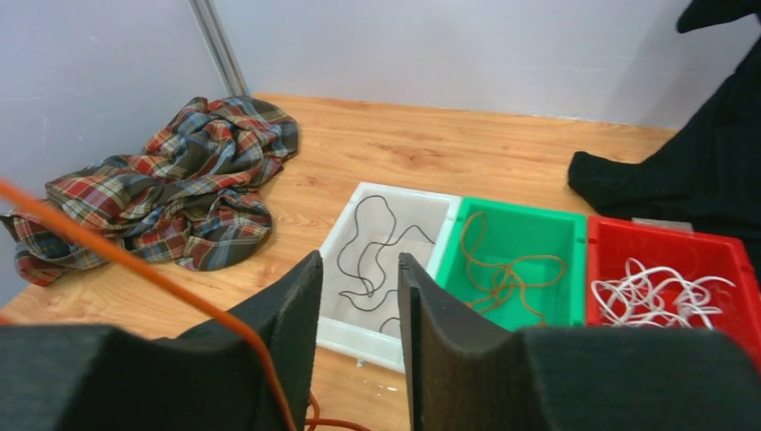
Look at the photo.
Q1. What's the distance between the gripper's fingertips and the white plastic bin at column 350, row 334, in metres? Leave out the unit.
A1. 0.228

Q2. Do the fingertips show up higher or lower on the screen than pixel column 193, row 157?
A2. lower

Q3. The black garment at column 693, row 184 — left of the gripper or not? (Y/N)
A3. N

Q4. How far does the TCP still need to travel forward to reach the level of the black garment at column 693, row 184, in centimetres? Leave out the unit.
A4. 20.1

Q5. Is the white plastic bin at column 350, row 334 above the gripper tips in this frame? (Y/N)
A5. N

